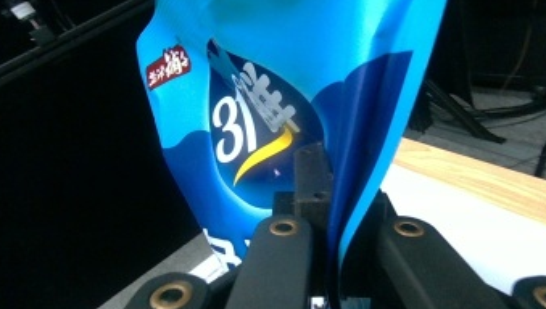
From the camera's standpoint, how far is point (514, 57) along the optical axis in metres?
1.375

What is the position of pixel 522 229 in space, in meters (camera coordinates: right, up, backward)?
(0.267, -0.080, -0.357)

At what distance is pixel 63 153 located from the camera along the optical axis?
1079mm

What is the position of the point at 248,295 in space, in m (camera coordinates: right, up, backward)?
(-0.004, -0.022, -0.055)

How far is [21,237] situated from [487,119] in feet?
5.832

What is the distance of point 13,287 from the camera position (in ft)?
3.748

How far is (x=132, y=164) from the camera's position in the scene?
1195 millimetres

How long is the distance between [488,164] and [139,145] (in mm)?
1029

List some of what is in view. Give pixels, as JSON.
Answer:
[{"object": "crinkled blue film", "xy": [273, 68]}]

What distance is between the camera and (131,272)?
133.9 centimetres

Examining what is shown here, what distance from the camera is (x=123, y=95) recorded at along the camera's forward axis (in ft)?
3.606

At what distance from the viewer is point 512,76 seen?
1.428m

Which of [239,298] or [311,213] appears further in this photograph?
[311,213]

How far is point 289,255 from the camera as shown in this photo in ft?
0.213

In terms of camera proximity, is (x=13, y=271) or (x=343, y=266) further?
(x=13, y=271)

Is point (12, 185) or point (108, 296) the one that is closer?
point (12, 185)

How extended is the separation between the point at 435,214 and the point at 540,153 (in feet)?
3.575

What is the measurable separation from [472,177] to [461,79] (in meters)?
0.707
